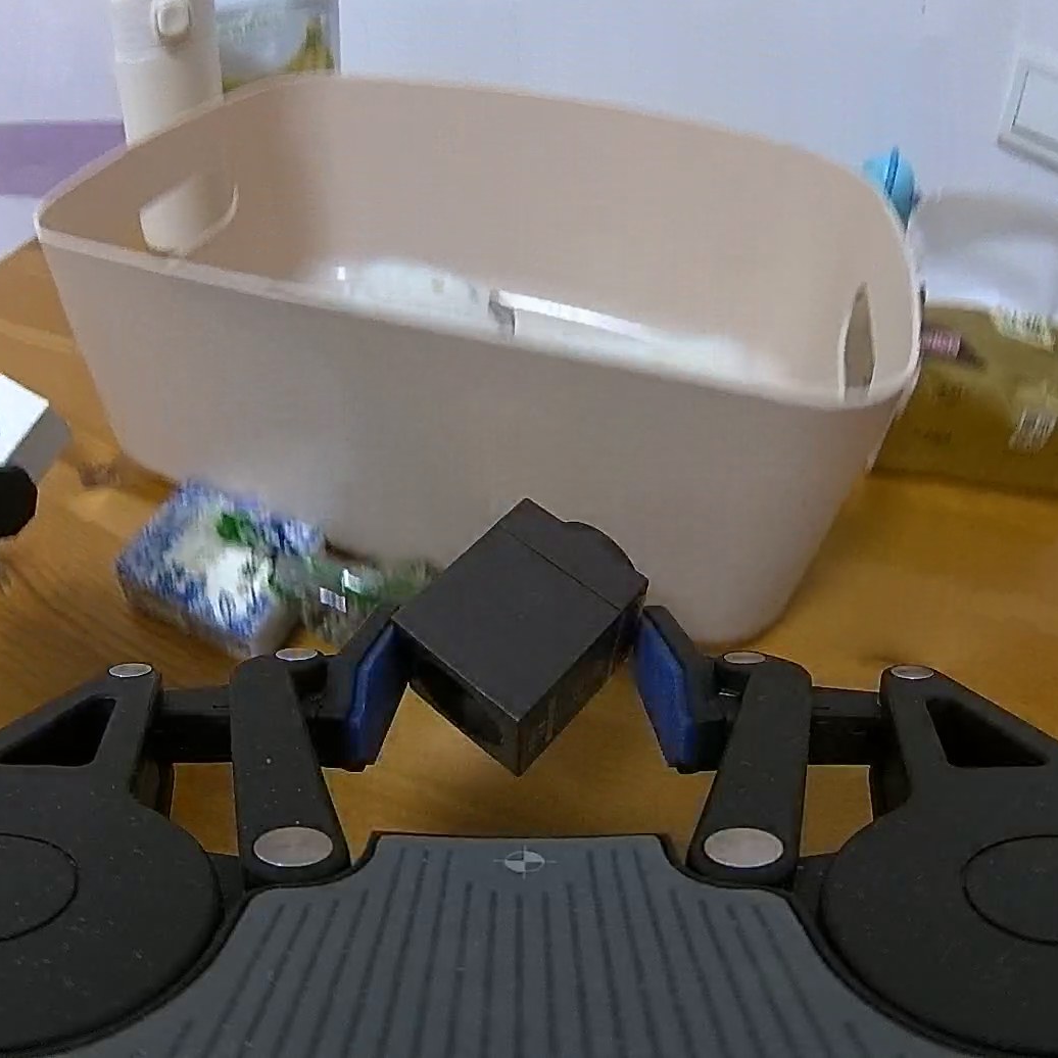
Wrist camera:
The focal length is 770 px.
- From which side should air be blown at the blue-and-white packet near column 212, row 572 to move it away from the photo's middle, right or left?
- right
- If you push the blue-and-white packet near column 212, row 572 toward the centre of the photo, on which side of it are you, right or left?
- left
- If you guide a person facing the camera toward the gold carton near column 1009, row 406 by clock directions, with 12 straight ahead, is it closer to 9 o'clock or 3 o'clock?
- 9 o'clock
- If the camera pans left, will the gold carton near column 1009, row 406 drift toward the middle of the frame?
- no
